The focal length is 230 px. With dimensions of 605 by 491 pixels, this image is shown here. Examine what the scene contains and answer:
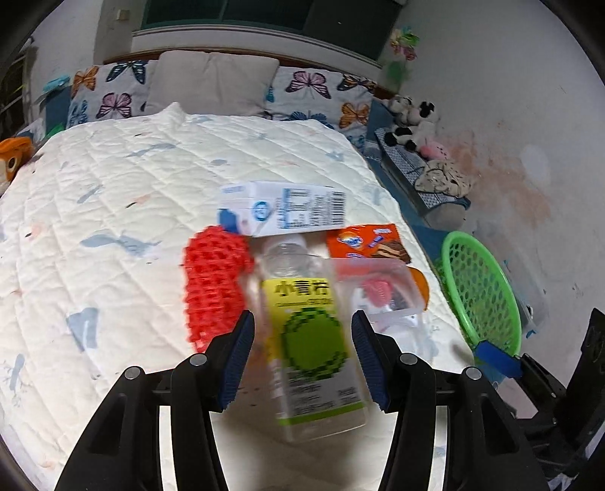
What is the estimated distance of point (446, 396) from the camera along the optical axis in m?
0.060

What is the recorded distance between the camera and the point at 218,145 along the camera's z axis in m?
0.337

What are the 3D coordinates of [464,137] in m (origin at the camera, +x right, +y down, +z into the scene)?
(0.859, -0.629, 0.880)

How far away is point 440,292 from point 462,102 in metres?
1.266

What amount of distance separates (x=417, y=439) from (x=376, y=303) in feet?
0.549

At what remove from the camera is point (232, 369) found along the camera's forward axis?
0.079 m

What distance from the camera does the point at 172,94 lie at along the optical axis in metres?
0.729

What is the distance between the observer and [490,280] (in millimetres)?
390

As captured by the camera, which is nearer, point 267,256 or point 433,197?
point 267,256

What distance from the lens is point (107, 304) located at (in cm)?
14.5

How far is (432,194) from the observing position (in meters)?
0.900

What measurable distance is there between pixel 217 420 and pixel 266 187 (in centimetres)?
17.2

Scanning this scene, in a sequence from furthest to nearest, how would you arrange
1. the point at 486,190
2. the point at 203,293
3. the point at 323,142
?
1. the point at 486,190
2. the point at 323,142
3. the point at 203,293

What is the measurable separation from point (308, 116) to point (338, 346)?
42.76 inches

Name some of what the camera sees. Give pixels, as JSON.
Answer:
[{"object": "clear bottle", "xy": [310, 340]}]

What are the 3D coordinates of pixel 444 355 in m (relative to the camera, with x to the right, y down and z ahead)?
(0.159, 0.109, 0.207)

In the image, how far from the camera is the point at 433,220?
93.5 centimetres

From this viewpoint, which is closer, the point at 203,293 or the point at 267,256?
the point at 203,293
